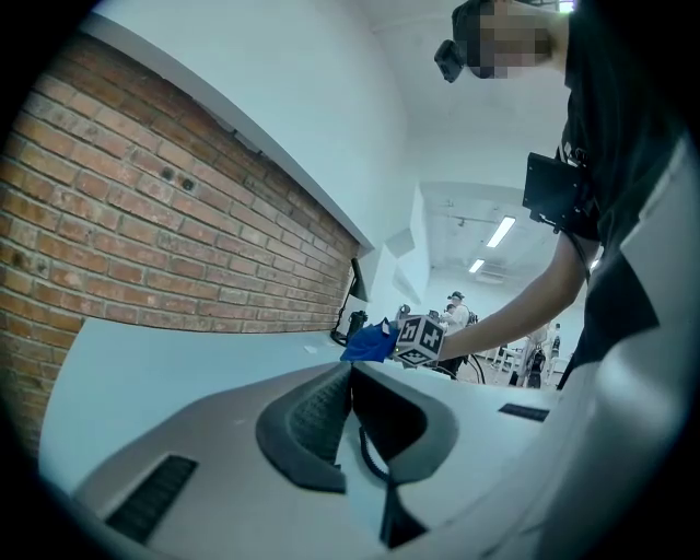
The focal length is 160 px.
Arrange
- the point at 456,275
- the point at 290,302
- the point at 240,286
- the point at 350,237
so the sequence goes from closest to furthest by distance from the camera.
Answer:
the point at 240,286
the point at 290,302
the point at 350,237
the point at 456,275

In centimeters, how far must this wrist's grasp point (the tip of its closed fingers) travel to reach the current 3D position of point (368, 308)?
111.8

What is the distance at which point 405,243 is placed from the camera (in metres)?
1.38

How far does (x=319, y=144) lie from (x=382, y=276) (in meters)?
1.00

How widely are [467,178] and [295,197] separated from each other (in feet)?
4.89

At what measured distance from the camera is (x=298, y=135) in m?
0.46

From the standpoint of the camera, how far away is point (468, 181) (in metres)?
1.16

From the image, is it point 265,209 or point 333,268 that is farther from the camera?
point 333,268

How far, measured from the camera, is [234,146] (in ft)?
1.32

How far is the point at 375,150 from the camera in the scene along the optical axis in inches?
38.11

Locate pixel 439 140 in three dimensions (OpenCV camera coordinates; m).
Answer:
(0.963, -1.498, 1.344)

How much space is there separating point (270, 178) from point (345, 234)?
59.9 cm

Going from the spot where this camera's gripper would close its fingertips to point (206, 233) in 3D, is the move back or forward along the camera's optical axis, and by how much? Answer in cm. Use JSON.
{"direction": "forward", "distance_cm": 30.7}

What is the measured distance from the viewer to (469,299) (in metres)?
4.73

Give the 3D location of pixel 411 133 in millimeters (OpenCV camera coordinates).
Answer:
(723, -1698, 1497)

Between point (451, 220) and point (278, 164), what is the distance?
3.63 m

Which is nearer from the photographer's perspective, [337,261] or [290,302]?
[290,302]

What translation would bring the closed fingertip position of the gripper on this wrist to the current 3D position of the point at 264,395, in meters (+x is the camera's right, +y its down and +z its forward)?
(-0.048, 0.001, -0.048)

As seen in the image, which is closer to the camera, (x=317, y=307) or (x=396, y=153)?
(x=317, y=307)

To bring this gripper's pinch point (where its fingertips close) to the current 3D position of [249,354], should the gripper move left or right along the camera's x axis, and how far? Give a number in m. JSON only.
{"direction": "left", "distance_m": 0.334}

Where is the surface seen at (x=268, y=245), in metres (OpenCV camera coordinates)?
(-0.334, -0.137, 0.631)

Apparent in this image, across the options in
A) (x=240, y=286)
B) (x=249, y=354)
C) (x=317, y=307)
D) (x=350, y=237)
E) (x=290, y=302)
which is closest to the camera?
(x=249, y=354)

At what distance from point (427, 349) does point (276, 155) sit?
2.390ft

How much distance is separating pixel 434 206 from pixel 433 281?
3.02m

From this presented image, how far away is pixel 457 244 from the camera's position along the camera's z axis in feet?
12.86

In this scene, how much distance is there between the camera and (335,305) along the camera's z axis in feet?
3.76

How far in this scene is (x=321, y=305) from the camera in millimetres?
1014
